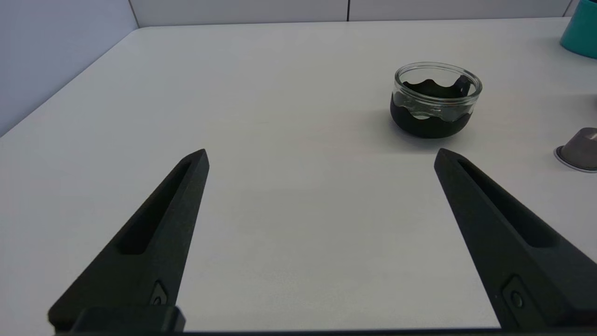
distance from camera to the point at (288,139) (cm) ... 35
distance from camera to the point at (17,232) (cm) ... 28
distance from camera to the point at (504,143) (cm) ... 32
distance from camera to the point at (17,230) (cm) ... 28
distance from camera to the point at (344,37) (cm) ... 56
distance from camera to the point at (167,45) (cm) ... 57
